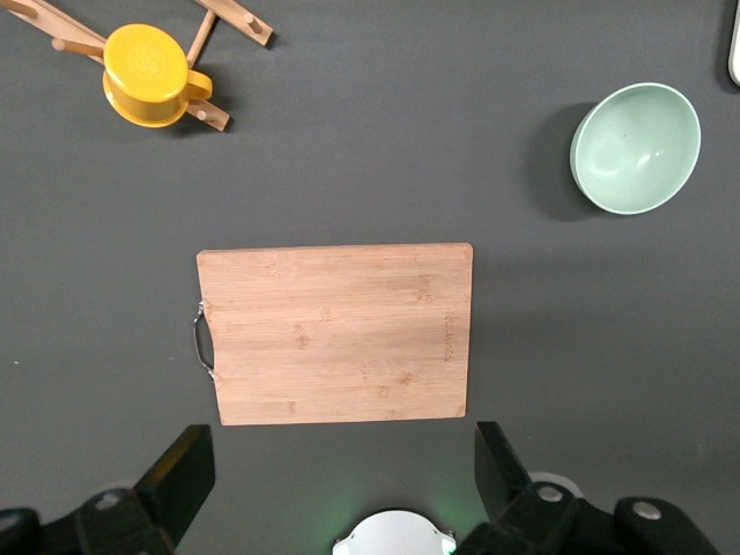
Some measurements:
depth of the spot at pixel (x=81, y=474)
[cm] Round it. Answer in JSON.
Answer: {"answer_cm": 63}
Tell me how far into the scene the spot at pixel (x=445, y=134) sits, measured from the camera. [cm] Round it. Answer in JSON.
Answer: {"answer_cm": 51}
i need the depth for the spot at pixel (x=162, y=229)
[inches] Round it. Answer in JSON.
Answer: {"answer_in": 21}
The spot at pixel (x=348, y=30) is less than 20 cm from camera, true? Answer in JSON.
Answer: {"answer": false}
